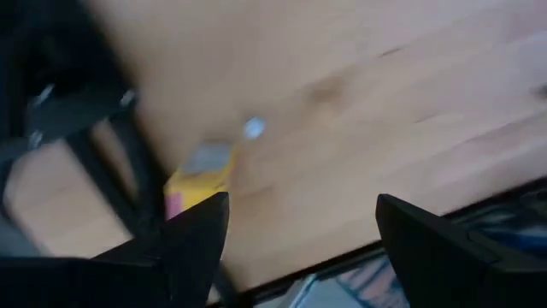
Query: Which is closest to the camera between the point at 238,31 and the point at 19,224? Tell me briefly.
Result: The point at 238,31, by the look of it.
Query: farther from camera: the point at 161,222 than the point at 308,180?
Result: No
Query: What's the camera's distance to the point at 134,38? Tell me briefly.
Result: Close to 279 mm.
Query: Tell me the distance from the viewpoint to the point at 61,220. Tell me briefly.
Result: Around 338 mm.
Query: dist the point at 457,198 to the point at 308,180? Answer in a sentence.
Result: They're about 208 mm apart.
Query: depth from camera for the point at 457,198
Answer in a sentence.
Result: It's about 370 mm away.
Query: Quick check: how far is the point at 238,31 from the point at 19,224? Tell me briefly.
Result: Roughly 353 mm.
